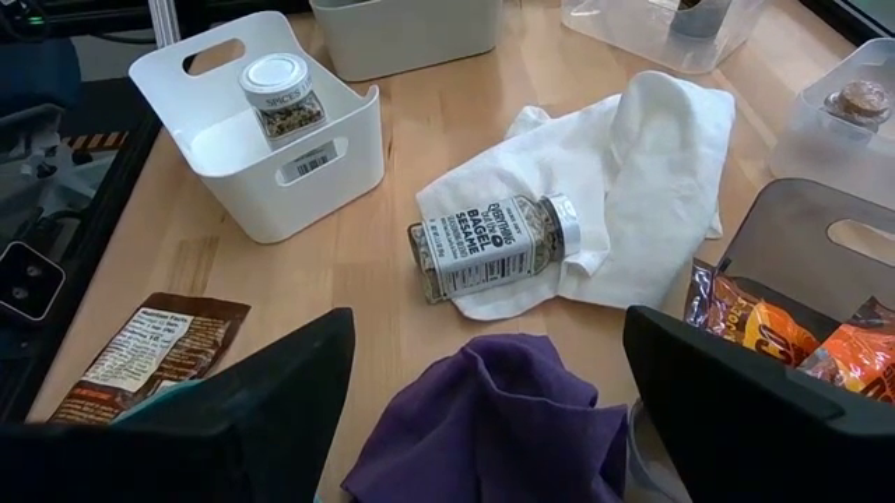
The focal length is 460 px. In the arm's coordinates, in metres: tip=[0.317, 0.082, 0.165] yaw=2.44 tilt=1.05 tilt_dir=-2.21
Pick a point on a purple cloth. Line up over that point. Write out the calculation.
Purple cloth: at (488, 405)
Going straight down, the gripper lands at: (494, 456)
Offset right in the image ≈ -0.002 m
Offset up in the image ≈ 0.018 m
Image right, in the arm's axes = (cos(yaw), sin(yaw)) = (cos(2.44), sin(2.44)) = (-0.764, 0.645)
Image up, in the arm's axes = (-sin(yaw), cos(yaw)) = (-0.645, -0.764)
Move = offset right × image right + offset up × image up = -0.002 × (-0.764, 0.645) + 0.018 × (-0.645, -0.764) = (-0.010, -0.015) m
Target = tip + move = (0.317, 0.082) + (-0.010, -0.015) = (0.307, 0.067) m
Distance to move = √((-0.010)² + (-0.015)²) = 0.018 m
Lined up to begin with (within 0.02 m)? 0.018 < 0.02, so yes
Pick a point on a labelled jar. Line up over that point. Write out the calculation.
Labelled jar: at (498, 245)
Going straight down, the gripper lands at: (494, 456)
Offset right in the image ≈ 0.009 m
Offset up in the image ≈ 0.127 m
Image right, in the arm's axes = (cos(yaw), sin(yaw)) = (cos(2.44), sin(2.44)) = (-0.764, 0.645)
Image up, in the arm's axes = (-sin(yaw), cos(yaw)) = (-0.645, -0.764)
Move = offset right × image right + offset up × image up = 0.009 × (-0.764, 0.645) + 0.127 × (-0.645, -0.764) = (-0.089, -0.091) m
Target = tip + move = (0.317, 0.082) + (-0.089, -0.091) = (0.228, -0.009) m
Distance to move = √((-0.089)² + (-0.091)²) = 0.127 m
Lined up to begin with (within 0.02 m)? 0.127 ≥ 0.02, so no
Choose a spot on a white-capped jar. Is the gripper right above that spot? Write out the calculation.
White-capped jar: at (284, 95)
Going straight down, the gripper lands at: (494, 456)
Offset right in the image ≈ -0.120 m
Offset up in the image ≈ 0.202 m
Image right, in the arm's axes = (cos(yaw), sin(yaw)) = (cos(2.44), sin(2.44)) = (-0.764, 0.645)
Image up, in the arm's axes = (-sin(yaw), cos(yaw)) = (-0.645, -0.764)
Move = offset right × image right + offset up × image up = -0.120 × (-0.764, 0.645) + 0.202 × (-0.645, -0.764) = (-0.039, -0.232) m
Target = tip + move = (0.317, 0.082) + (-0.039, -0.232) = (0.278, -0.150) m
Distance to move = √((-0.039)² + (-0.232)²) = 0.235 m
Lined up (within 0.02 m)? 0.235 ≥ 0.02, so no
